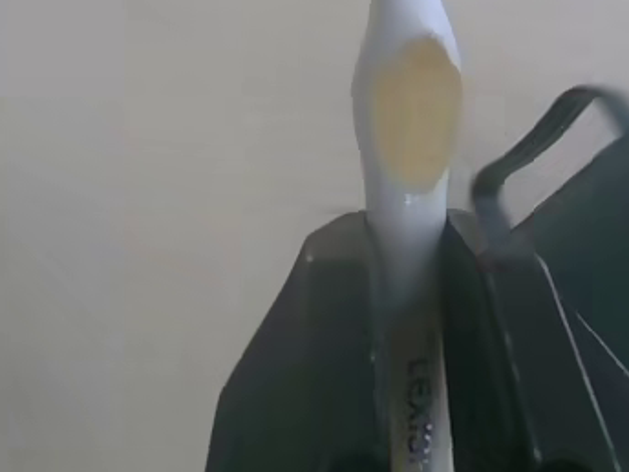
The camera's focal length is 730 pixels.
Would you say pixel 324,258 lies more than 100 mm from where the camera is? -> No
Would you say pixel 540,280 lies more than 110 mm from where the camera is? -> No
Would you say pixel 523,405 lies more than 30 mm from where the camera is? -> Yes
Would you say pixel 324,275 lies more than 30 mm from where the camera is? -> Yes
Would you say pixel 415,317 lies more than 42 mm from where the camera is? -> Yes
